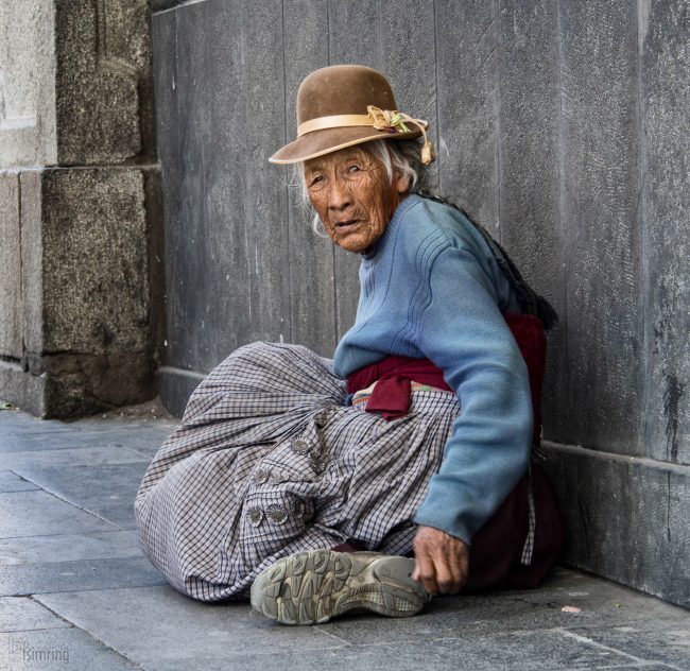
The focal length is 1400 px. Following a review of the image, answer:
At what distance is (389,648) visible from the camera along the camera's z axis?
2.99 m

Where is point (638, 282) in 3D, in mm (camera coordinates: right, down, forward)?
(727, -130, 3467)

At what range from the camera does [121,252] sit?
279 inches

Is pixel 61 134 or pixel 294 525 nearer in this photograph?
pixel 294 525

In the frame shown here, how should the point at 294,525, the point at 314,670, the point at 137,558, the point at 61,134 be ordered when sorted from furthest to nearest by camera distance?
1. the point at 61,134
2. the point at 137,558
3. the point at 294,525
4. the point at 314,670

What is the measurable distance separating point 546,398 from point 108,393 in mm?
3635

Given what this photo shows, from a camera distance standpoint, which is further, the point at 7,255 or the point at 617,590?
the point at 7,255

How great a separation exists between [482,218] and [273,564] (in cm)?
143

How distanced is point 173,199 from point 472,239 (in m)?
3.75

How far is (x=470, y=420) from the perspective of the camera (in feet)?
10.2

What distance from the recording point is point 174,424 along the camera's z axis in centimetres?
686

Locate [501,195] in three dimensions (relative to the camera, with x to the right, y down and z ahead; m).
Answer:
(0.46, -0.41, 4.09)

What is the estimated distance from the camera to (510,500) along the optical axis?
11.1 ft

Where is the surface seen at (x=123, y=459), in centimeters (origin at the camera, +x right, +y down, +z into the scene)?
(-92, 51, 583)

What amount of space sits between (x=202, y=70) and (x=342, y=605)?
387 cm

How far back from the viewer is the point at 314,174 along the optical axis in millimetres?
3609

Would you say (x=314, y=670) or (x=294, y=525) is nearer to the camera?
(x=314, y=670)

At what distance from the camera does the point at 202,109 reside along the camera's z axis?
6.55m

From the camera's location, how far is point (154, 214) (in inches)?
281

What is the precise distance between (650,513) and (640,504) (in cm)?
5

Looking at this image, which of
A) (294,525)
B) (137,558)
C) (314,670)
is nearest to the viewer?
(314,670)

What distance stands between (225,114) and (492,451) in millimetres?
3533

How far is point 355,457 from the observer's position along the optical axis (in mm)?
3428
